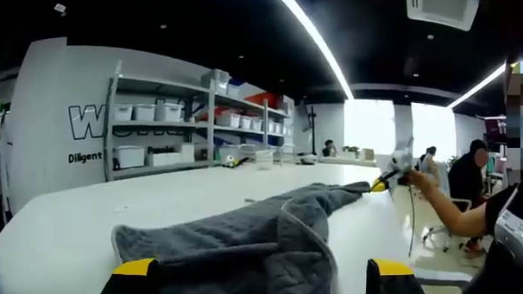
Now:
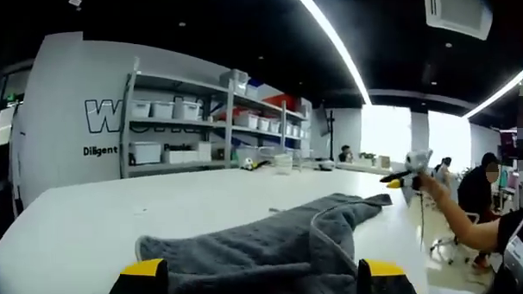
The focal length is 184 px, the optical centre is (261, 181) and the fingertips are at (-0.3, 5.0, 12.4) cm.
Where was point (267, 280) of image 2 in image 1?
[230, 259]
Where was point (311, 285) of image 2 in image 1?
[273, 262]
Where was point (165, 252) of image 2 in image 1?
[140, 241]
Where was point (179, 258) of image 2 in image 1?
[154, 245]
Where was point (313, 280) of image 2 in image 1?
[276, 257]
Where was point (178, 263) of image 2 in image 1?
[152, 249]
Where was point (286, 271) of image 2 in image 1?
[250, 251]
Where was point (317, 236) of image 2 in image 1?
[286, 218]
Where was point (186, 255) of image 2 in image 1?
[160, 243]
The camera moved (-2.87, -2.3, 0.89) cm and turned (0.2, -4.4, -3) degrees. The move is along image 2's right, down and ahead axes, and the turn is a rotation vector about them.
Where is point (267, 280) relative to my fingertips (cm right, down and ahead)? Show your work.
Same point in image 1: (230, 259)
Lens distortion: too large to triangulate
Estimated depth ≈ 17.8 cm
Right of the camera ≈ 0.6 cm
Down from the camera ≈ 10.7 cm
Offset = (right, down, depth) - fingertips = (0.6, 10.7, 17.8) - (-0.3, 5.0, 12.4) = (0.9, 5.7, 5.4) cm
Between the fingers? no
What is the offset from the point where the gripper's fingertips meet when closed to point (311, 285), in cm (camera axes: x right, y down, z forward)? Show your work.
Same point in image 1: (273, 262)
Lens distortion: too large to triangulate
Estimated depth ≈ 16.1 cm
Right of the camera ≈ 5.0 cm
Down from the camera ≈ 10.6 cm
Offset = (right, down, depth) - fingertips = (5.0, 10.6, 16.1) - (-0.3, 5.0, 12.4) = (5.3, 5.6, 3.7) cm
Between the fingers? no
